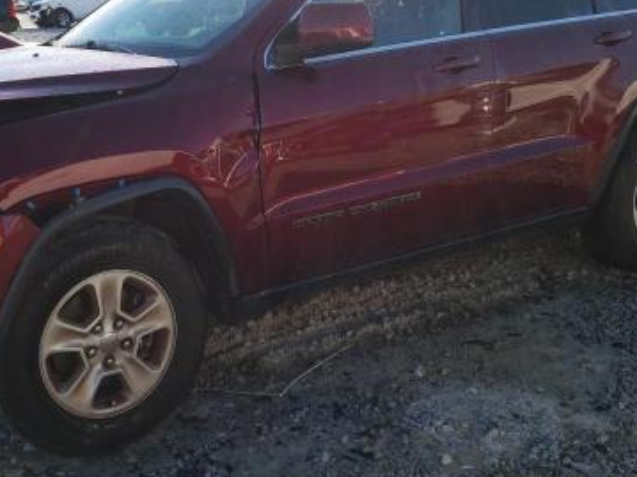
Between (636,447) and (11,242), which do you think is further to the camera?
(636,447)

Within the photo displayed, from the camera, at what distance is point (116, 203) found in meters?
2.94

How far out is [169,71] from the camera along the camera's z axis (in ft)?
10.3

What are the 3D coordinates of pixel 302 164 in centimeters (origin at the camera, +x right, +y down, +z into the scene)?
(-6, -28, 338)

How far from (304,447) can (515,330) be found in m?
1.40

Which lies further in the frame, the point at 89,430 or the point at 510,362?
the point at 510,362

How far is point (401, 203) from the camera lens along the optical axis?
3709mm

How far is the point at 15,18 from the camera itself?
705 inches

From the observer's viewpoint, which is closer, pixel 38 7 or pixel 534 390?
pixel 534 390

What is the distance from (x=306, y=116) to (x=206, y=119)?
0.42m

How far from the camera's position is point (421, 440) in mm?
3236

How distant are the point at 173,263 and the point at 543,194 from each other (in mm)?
1990

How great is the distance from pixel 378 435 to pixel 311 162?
3.40ft

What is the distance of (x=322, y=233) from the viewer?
3.50m

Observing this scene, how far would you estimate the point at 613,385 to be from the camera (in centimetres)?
366

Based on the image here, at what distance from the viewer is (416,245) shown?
3862 mm

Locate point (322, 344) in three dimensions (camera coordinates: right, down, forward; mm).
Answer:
(12, 471, 3994)

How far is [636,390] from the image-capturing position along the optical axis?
362 cm

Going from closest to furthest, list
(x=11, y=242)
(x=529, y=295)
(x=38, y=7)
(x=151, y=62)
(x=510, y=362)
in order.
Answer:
(x=11, y=242) < (x=151, y=62) < (x=510, y=362) < (x=529, y=295) < (x=38, y=7)

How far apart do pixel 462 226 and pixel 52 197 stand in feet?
6.27

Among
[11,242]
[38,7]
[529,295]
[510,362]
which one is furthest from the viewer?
[38,7]

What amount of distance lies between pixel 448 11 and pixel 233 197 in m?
1.42

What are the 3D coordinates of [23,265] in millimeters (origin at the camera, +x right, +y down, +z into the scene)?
(-935, 85, 2764)
